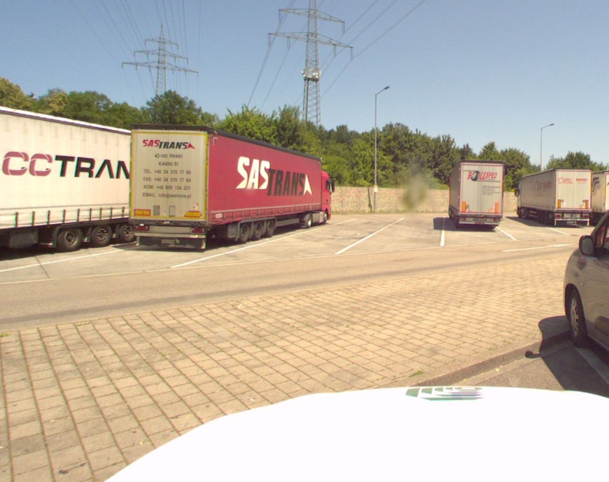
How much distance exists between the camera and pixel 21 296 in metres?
10.1

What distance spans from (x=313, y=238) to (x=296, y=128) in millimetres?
28287

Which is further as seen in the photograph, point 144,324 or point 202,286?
point 202,286

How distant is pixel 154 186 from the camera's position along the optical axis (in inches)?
667

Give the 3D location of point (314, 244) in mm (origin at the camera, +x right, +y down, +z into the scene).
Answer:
(552, 140, 18988)

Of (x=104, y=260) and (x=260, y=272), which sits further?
(x=104, y=260)

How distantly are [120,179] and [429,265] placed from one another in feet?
40.4

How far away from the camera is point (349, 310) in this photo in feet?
21.7

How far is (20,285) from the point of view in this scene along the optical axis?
11.6 metres

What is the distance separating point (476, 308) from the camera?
6208mm

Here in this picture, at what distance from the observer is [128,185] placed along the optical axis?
64.1 ft

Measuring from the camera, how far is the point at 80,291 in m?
10.3

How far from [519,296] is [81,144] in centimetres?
1498

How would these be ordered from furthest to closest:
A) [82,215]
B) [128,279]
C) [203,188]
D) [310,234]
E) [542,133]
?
1. [542,133]
2. [310,234]
3. [82,215]
4. [203,188]
5. [128,279]

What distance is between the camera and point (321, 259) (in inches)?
570

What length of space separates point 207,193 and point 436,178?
45.7 m

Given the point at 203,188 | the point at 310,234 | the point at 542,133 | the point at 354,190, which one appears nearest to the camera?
the point at 203,188

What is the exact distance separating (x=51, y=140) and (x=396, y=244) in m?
11.4

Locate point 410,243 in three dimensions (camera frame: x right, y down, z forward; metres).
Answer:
(4.41, 0.14, 19.16)

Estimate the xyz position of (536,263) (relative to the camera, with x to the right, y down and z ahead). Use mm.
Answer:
(5540, 601, 10383)

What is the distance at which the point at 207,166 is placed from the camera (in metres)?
16.3

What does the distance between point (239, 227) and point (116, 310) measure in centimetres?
1085

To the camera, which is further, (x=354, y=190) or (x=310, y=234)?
(x=354, y=190)
